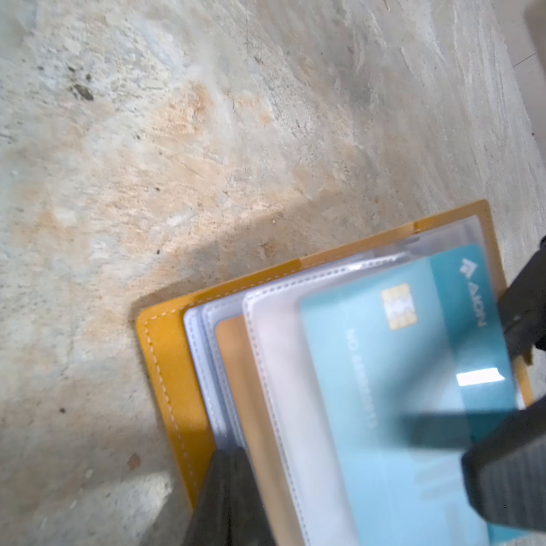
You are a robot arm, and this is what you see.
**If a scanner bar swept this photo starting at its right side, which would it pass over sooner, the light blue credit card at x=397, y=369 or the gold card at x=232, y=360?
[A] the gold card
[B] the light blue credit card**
B

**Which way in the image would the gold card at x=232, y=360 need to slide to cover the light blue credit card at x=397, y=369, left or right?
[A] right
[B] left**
A

